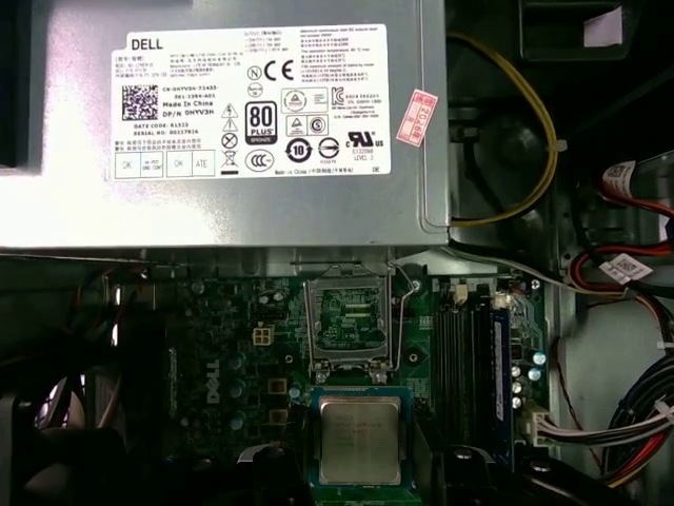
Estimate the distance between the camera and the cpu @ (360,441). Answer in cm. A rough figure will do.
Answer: The cpu @ (360,441) sits about 15 cm away.
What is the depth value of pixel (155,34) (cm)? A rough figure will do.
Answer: Around 12 cm.
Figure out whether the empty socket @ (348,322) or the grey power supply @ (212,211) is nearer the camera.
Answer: Looks like the grey power supply.
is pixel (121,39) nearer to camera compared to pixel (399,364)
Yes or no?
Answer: Yes.
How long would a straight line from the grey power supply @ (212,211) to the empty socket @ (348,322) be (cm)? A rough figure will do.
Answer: It's about 15 cm.
